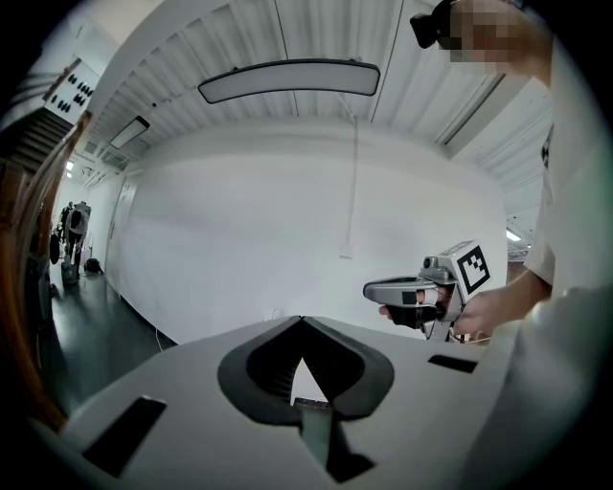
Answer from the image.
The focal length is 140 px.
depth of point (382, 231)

about 99.7 centimetres

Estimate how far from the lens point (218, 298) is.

about 105.6 centimetres

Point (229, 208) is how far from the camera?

about 114.5 centimetres

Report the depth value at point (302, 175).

about 111.3 centimetres

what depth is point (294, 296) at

about 100.1 centimetres

